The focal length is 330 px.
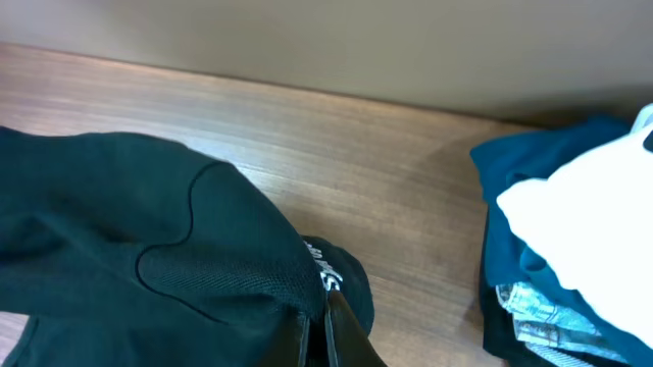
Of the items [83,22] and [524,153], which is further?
[83,22]

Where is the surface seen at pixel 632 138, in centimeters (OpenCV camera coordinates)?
(24.1, -3.5, 25.6)

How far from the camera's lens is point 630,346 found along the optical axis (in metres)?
0.280

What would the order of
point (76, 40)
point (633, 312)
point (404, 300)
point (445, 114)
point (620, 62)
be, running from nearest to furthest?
point (633, 312) → point (620, 62) → point (404, 300) → point (445, 114) → point (76, 40)

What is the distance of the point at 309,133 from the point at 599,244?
34.6 cm

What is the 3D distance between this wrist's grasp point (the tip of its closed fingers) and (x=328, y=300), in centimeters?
1.4

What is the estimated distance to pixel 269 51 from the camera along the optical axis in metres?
0.422

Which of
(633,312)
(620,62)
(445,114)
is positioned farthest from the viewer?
(445,114)

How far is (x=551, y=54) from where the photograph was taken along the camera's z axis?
29.2cm

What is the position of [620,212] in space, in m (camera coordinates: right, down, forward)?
(0.223, 0.022, 0.246)

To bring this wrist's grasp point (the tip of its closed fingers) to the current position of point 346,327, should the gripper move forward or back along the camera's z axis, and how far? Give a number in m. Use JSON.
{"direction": "back", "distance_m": 0.027}

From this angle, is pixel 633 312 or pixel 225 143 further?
pixel 225 143

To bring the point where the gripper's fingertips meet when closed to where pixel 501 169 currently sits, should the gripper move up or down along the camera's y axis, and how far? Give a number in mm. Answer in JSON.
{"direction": "up", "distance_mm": 47}

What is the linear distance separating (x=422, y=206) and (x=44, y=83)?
71.3 cm

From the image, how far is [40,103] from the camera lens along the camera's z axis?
0.601m

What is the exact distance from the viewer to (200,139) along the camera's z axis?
1.677ft

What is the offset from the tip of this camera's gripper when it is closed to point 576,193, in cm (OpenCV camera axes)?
(19.5, -2.7, 15.7)

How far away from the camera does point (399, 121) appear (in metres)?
0.458

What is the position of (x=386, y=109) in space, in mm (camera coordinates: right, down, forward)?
(89, -103, 467)

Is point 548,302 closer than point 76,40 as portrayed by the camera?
Yes

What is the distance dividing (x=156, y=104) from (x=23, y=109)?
0.280 m

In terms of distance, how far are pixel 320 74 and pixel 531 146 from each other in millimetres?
264

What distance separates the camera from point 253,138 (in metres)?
0.494

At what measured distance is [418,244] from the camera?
406mm

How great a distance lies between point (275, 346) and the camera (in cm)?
6.1

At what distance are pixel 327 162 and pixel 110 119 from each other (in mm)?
387

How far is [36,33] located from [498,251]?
0.785m
